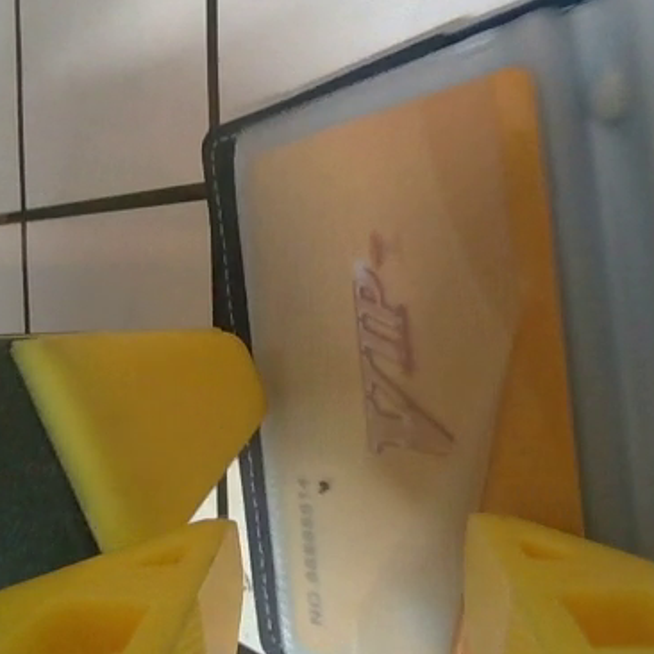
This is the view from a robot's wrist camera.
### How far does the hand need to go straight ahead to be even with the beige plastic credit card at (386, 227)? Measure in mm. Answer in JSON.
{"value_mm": 31}

